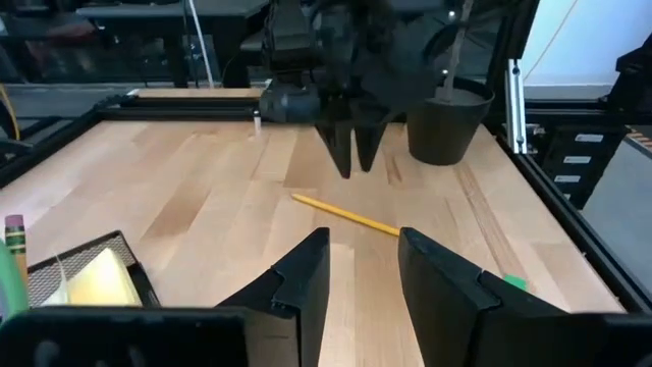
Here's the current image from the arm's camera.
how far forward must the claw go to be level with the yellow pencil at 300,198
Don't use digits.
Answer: two hundred ninety-five millimetres
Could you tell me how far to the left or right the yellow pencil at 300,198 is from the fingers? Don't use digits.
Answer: forty-eight millimetres left
